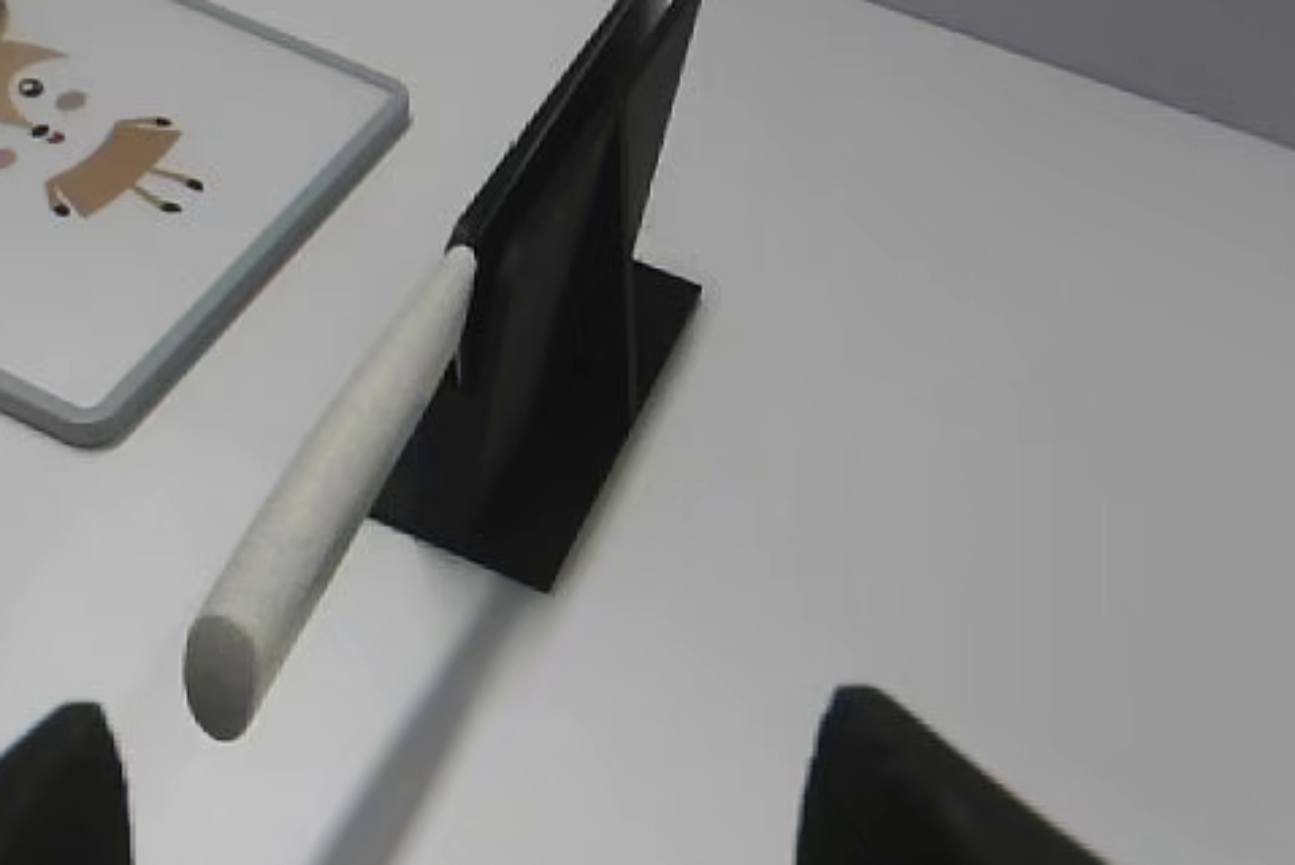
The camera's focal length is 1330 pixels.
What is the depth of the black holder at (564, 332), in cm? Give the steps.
Physical span ≈ 18.9 cm
Edges: (442, 544), (698, 11)
Span in pixels = √((698 − 442)² + (544 − 11)²) = 591 px
Depth = focal length × physical span / span in pixels = 1330 × 18.9 / 591 = 42.5 cm
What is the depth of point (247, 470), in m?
0.439
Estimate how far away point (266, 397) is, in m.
0.459
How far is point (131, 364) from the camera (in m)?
0.452
